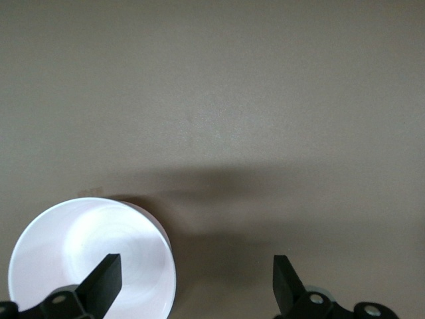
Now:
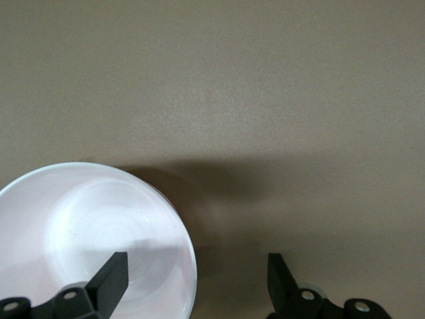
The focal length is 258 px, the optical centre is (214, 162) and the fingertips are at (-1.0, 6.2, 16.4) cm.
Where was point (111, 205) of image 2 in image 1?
[111, 223]
